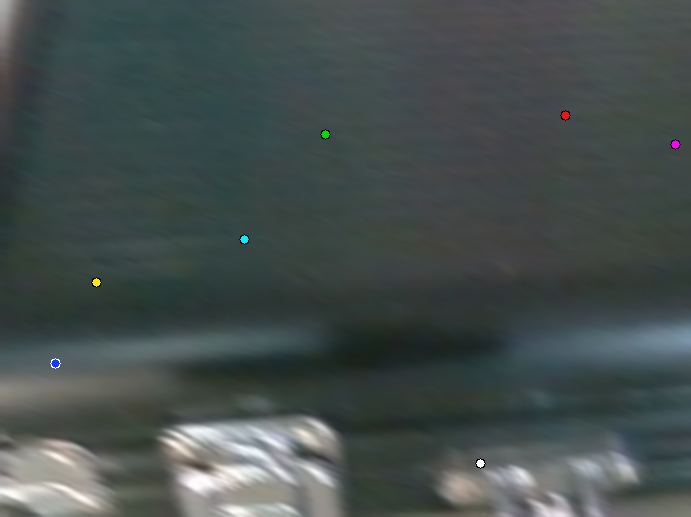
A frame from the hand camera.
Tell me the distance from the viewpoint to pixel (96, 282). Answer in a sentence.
From the look of it, pixel (96, 282) is 15.1 cm from the camera.
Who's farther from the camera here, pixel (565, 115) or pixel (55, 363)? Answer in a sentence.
Given pixel (565, 115) and pixel (55, 363), the farther one from the lens is pixel (565, 115).
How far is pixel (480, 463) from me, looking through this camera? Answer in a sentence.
The distance between the lens and pixel (480, 463) is 15.7 cm.
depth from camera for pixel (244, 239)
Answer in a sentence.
The distance from the camera to pixel (244, 239) is 15.6 cm.
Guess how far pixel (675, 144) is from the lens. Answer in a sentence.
The estimated depth of pixel (675, 144) from the camera is 16.9 cm.
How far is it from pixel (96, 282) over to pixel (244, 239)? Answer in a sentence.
Between pixel (96, 282) and pixel (244, 239), the distance is 2.4 cm.
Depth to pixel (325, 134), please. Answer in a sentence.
In camera coordinates, pixel (325, 134) has a depth of 17.3 cm.
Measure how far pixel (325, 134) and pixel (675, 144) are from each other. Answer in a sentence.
The vector from pixel (325, 134) to pixel (675, 144) has a length of 6.4 cm.
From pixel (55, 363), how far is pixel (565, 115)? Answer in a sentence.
The direct distance between pixel (55, 363) and pixel (565, 115) works out to 10.0 cm.
